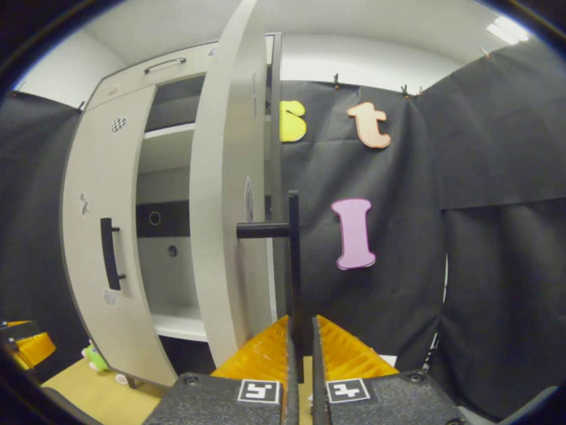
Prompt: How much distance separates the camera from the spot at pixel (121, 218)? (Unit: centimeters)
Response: 20.1 cm.

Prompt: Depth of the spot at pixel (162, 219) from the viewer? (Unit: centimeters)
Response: 38.6 cm.

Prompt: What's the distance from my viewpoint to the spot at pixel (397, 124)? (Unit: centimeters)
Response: 51.9 cm.

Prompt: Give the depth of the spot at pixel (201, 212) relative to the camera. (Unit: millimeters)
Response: 92 mm.

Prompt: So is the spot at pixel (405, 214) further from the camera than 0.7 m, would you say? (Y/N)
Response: N.

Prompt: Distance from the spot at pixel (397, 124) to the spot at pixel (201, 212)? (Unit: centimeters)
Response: 61.8 cm.

